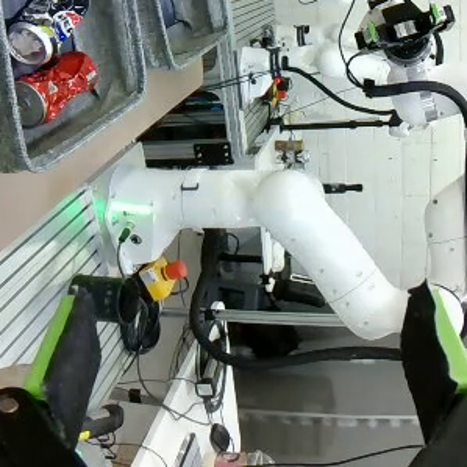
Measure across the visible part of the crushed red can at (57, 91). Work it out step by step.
True size ≈ 4.4 cm
Edge pixels: (45, 69), (65, 106)
Size in pixels = √((65 − 45)² + (106 − 69)²) = 42 px
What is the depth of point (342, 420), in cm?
309.4
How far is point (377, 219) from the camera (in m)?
4.099
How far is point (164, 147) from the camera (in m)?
2.275
